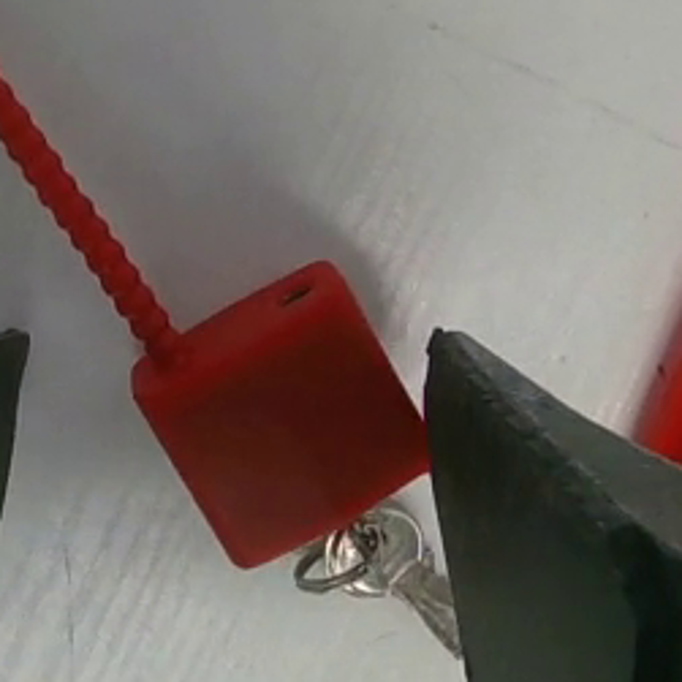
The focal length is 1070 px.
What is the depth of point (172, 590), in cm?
16.4
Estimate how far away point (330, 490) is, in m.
0.145
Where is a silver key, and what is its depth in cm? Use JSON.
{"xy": [381, 555], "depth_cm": 16.7}
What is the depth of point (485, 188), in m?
0.162
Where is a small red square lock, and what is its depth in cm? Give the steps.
Location: (283, 417)
Opposite edges: (225, 312), (343, 526)
Size in the image = √((343 - 225)² + (526 - 312)²) = 244 px
True size ≈ 3.3 cm
Depth = focal length × true size / size in the image = 1070 × 3.3 / 244 = 14.5 cm
